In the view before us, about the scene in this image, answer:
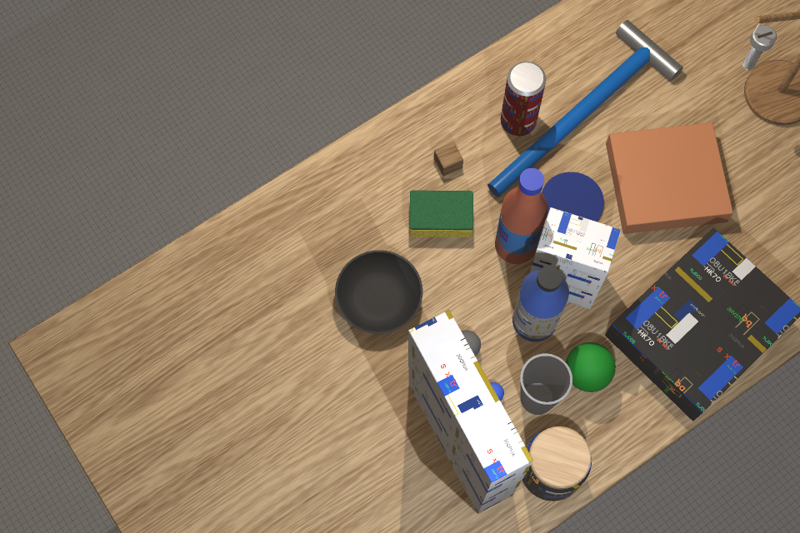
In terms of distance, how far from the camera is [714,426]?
96.84 inches

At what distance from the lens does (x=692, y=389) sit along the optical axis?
152.7 centimetres

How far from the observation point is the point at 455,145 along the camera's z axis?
5.498ft

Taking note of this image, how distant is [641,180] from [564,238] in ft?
0.737

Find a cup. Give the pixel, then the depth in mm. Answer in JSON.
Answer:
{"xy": [544, 383], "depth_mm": 1584}

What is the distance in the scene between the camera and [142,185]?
2.651 metres

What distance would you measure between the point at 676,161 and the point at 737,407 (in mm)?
981

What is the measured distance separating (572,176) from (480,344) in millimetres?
291

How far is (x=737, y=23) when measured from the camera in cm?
177.1

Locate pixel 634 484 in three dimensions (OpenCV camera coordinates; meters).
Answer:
(0.484, 0.450, 2.422)

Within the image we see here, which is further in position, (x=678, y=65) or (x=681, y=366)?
(x=678, y=65)

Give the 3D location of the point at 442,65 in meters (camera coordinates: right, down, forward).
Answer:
(0.100, -0.470, 2.744)

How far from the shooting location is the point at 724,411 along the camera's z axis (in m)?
2.470

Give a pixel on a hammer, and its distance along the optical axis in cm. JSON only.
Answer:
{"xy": [591, 102], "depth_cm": 170.2}

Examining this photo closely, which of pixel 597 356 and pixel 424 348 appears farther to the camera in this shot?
pixel 597 356

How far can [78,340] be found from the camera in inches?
63.70

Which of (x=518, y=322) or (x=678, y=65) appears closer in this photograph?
(x=518, y=322)

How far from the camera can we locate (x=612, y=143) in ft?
5.478

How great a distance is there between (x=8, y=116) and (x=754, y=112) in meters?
1.739
